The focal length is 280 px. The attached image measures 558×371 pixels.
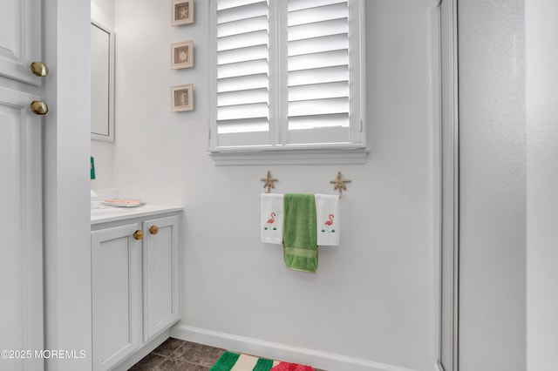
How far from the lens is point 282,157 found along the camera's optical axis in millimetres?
1540

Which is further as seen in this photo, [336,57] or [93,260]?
[336,57]

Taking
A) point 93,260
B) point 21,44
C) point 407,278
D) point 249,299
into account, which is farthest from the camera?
point 249,299

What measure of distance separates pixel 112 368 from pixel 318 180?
4.49ft

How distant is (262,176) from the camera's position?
1598mm

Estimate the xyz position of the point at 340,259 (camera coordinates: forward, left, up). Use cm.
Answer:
(148, -32, -39)

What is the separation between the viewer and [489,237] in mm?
741

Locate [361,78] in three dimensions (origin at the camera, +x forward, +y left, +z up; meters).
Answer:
(1.35, -0.39, 0.51)

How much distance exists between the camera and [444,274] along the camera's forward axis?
1.22 meters

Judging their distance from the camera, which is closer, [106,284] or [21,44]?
[21,44]

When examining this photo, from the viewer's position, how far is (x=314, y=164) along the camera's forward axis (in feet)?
4.90

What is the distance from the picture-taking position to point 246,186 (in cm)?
163

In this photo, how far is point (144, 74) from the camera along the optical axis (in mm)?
1836

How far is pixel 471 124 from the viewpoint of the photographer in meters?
0.88

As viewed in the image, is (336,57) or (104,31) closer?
(336,57)

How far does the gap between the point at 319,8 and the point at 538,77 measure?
1146 millimetres

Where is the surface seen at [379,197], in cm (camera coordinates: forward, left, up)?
(142, -50, -6)

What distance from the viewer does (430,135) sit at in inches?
52.4

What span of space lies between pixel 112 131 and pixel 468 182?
1997 millimetres

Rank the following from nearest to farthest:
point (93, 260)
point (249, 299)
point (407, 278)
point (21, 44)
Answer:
point (21, 44) → point (93, 260) → point (407, 278) → point (249, 299)

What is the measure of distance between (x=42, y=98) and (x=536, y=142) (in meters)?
1.29

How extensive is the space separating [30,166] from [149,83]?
1133 millimetres

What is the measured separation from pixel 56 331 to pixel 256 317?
976 millimetres
